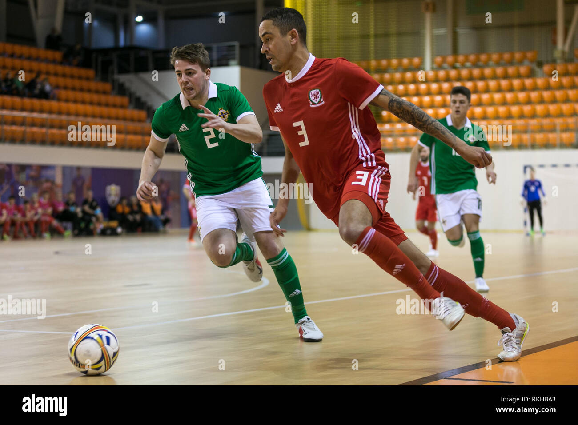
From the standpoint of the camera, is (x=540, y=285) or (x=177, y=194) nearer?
(x=540, y=285)

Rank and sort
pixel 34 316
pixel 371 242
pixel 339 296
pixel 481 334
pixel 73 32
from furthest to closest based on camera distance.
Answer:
pixel 73 32, pixel 339 296, pixel 34 316, pixel 481 334, pixel 371 242

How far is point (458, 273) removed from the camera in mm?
10664

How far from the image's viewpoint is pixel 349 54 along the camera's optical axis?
1057 inches

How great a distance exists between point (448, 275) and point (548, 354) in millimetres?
878

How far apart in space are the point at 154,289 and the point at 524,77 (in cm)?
2229

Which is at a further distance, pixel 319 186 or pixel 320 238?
pixel 320 238

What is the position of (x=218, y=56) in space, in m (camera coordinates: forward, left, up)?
(28.23, 2.74, 6.03)

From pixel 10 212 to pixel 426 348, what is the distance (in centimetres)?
1812

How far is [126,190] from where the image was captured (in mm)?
25781

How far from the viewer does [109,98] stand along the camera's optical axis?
27.4 meters

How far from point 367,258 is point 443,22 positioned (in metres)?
19.7

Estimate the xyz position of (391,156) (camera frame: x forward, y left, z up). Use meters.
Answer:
(25.97, -3.64, 2.00)

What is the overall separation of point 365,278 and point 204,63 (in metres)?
5.33

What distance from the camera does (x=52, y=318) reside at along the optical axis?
6.60 metres

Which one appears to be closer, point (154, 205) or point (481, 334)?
point (481, 334)

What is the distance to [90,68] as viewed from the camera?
97.1 feet

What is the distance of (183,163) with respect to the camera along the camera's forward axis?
27.7 metres

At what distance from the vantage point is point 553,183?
2388 cm

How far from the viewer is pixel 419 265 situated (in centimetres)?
443

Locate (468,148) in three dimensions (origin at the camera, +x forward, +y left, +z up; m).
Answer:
(4.03, -0.99, 0.35)

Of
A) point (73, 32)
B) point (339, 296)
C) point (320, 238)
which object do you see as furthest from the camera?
point (73, 32)

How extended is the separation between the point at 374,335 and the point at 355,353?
2.37ft
